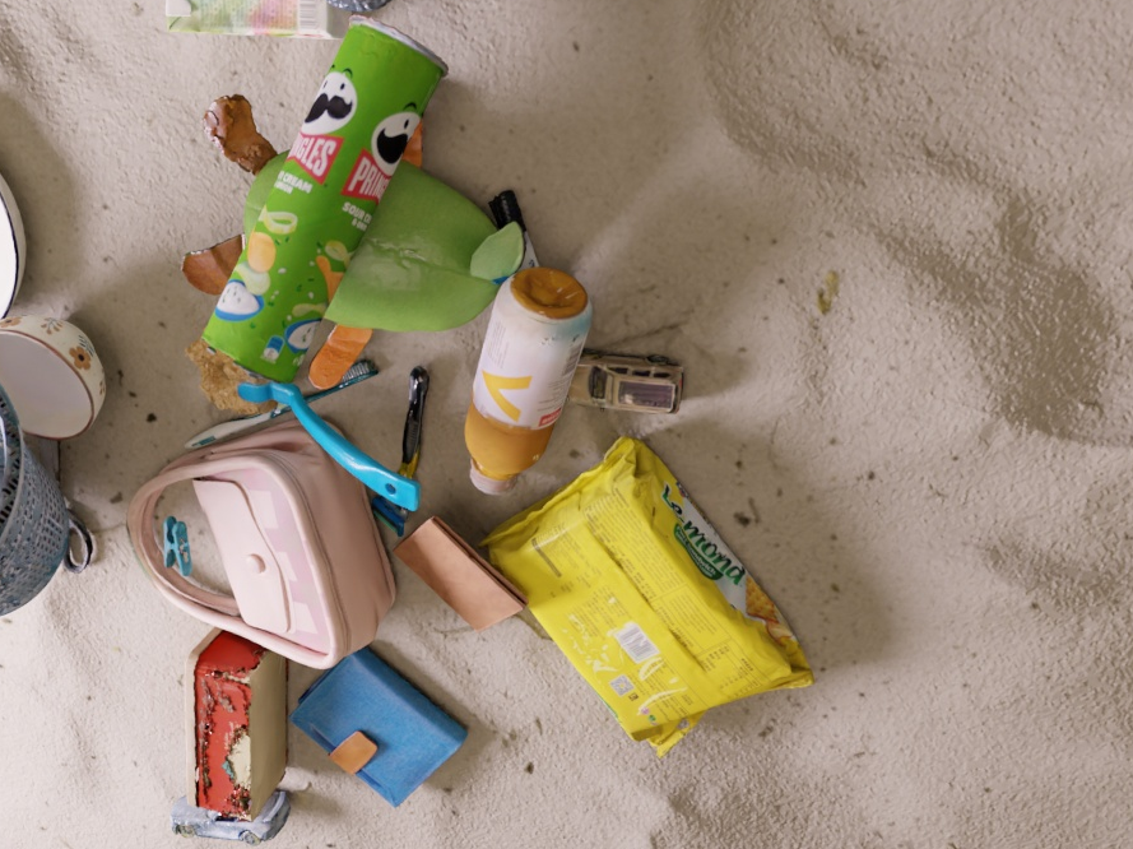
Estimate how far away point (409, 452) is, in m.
0.927
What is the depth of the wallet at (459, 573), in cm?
93.1
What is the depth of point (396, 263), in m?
0.802
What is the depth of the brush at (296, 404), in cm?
88.0
